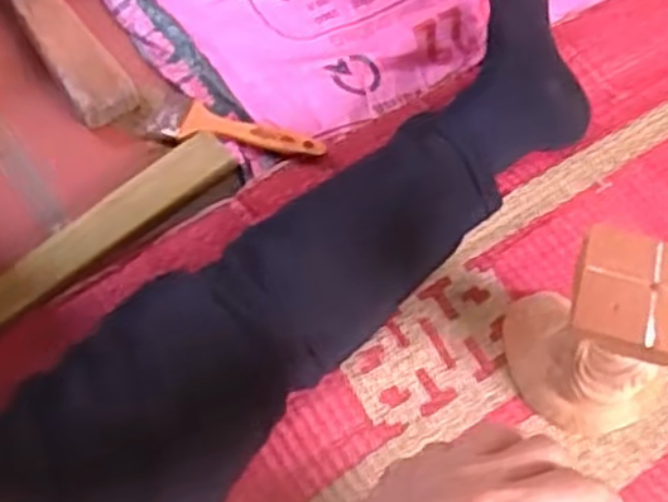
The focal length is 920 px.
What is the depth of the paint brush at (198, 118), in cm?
76.2
